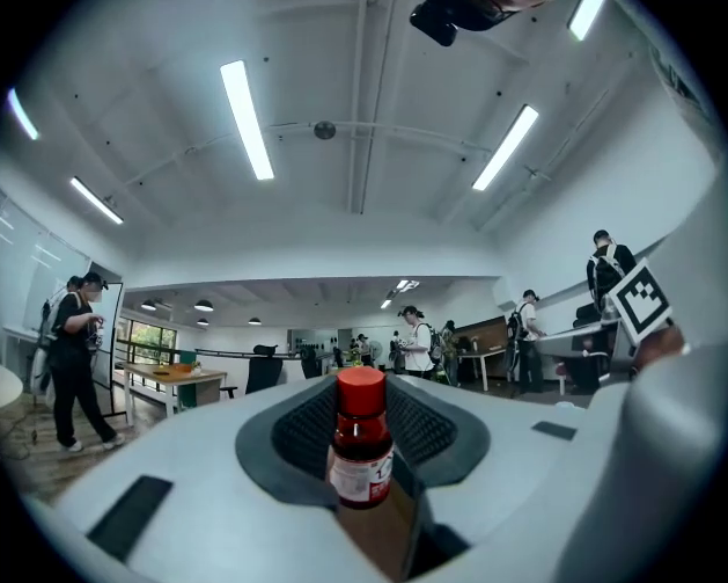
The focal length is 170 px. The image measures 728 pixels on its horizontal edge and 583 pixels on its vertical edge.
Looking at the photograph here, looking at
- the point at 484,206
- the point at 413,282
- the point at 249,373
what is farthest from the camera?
the point at 413,282

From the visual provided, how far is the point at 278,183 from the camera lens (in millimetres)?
2374

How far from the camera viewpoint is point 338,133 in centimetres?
174.8

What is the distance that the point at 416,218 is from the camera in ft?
9.996

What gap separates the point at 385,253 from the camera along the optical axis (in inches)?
108.67

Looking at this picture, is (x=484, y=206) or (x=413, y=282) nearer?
(x=484, y=206)

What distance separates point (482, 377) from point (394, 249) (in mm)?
3943

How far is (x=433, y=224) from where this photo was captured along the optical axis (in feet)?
10.026

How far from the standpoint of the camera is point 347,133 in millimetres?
1758

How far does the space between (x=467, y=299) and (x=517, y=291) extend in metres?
1.584

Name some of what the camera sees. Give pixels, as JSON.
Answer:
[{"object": "bottle", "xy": [362, 443]}]

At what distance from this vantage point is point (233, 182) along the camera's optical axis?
2.166 m

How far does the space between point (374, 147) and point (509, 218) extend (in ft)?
9.319

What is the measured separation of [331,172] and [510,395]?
4610 mm

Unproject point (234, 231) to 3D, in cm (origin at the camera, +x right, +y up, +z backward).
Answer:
(-229.6, 107.4, -258.9)

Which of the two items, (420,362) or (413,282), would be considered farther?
(413,282)

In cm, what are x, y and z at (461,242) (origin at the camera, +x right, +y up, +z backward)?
(183.6, 91.9, -300.6)

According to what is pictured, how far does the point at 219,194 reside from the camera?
2304 millimetres
